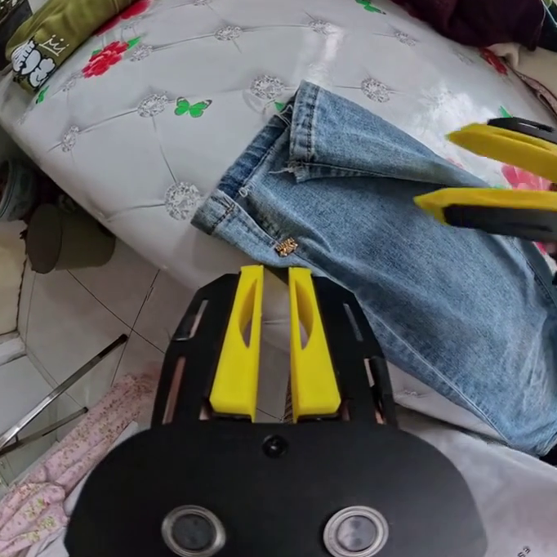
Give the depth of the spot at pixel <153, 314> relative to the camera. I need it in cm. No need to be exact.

98 cm

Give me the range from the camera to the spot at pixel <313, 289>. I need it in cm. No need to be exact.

10 cm

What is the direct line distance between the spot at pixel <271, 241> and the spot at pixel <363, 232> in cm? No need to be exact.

8 cm

